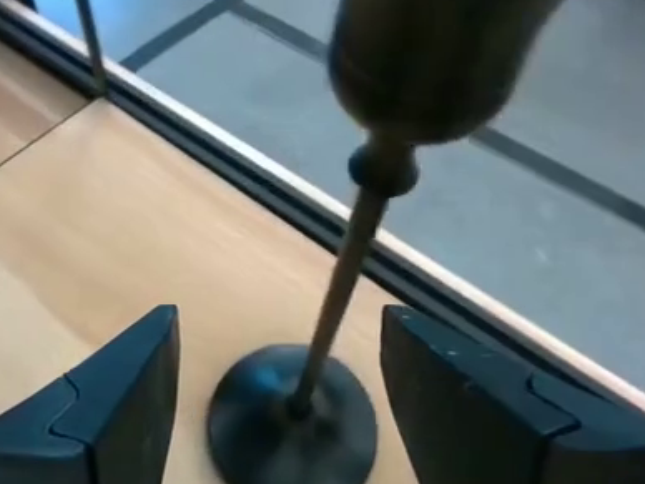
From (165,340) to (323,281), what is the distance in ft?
0.598

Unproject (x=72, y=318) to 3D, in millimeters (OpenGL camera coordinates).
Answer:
(-116, -36, -237)

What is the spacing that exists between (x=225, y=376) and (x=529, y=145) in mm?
1560

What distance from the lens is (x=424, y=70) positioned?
0.064 meters

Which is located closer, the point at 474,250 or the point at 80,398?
the point at 80,398

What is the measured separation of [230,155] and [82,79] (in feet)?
0.432

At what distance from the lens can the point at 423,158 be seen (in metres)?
1.546

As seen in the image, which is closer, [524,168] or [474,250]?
[474,250]

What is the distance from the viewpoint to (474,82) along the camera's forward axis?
0.066 meters

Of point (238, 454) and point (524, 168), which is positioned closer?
point (238, 454)

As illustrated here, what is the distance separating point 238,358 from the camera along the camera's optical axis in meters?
0.240

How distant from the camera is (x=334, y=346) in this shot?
24.8cm

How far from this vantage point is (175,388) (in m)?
0.098

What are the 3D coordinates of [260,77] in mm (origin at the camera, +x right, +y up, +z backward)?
(-197, 509, -1672)

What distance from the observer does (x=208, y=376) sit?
0.233m

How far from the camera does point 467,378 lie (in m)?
0.079

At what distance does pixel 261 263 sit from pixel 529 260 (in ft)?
4.081
